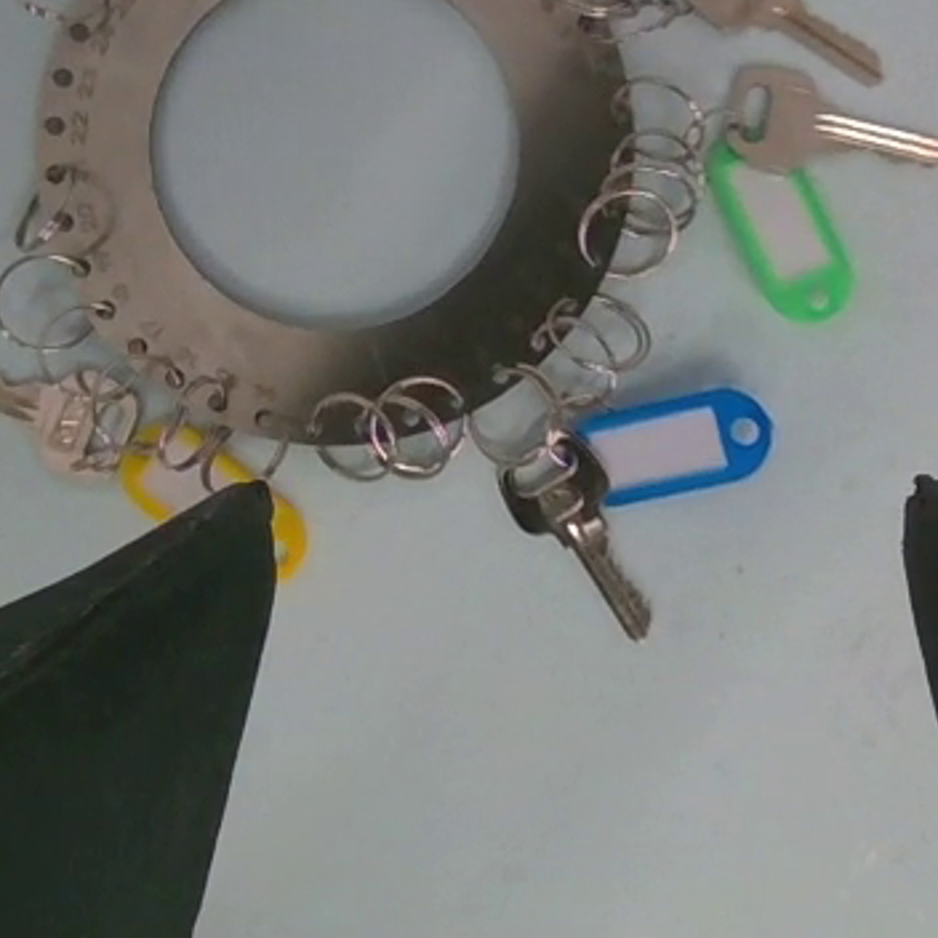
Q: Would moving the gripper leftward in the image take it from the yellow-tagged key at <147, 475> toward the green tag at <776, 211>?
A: no
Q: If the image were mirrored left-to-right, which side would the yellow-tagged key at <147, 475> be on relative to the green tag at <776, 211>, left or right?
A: right
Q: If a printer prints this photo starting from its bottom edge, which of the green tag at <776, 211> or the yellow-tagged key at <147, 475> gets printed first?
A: the yellow-tagged key
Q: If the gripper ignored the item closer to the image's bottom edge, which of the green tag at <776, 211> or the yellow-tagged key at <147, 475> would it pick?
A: the green tag
